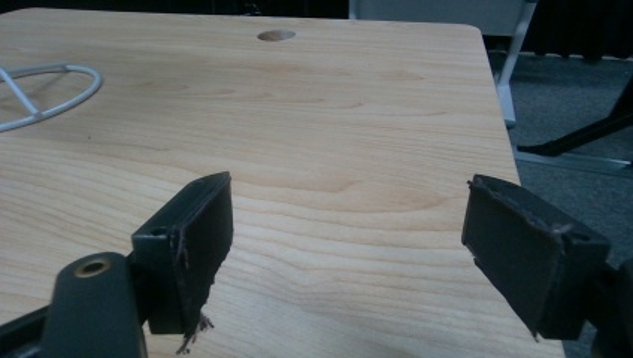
Are the camera and the surface at (532, 69) less than 120 centimeters apart? Reply YES or NO.
=> NO
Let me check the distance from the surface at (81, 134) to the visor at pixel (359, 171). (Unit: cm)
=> I can't spot any visor.
